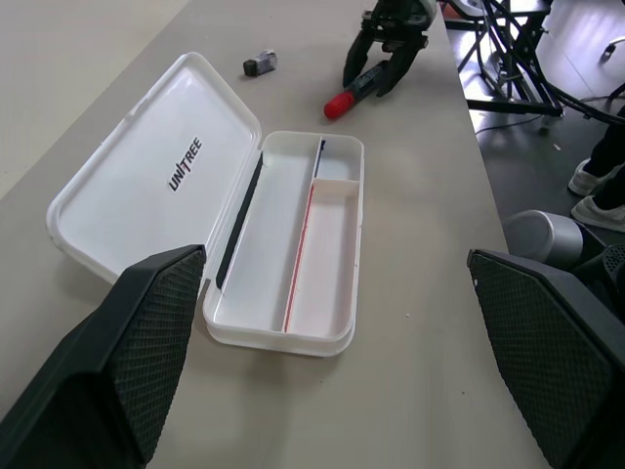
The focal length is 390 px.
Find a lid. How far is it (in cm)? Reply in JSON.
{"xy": [154, 191], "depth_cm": 21.9}
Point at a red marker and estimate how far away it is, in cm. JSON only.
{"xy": [367, 82], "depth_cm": 39.3}
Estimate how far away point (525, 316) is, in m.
0.077
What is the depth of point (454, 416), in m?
0.200
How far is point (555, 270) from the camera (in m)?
0.079
